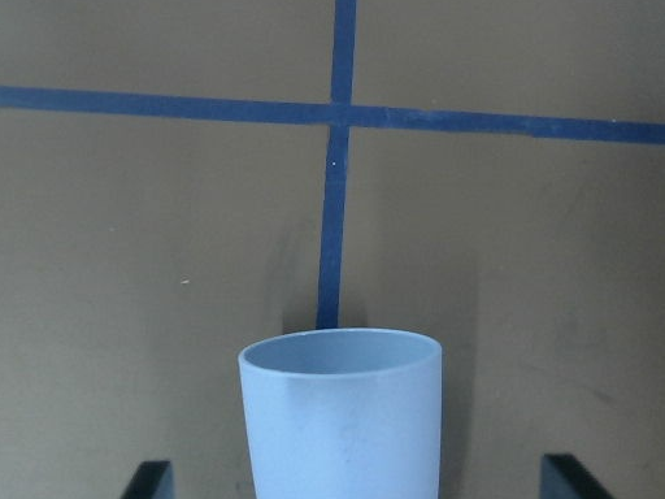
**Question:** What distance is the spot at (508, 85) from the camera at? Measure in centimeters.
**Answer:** About 28.6 centimeters

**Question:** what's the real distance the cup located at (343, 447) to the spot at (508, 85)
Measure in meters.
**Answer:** About 0.183 meters

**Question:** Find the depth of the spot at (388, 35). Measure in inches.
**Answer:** About 11.1 inches

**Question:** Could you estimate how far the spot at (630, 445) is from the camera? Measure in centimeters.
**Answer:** About 28.4 centimeters

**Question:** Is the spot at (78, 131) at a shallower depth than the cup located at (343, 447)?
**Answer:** No

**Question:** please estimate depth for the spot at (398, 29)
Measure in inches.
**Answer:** About 11.2 inches

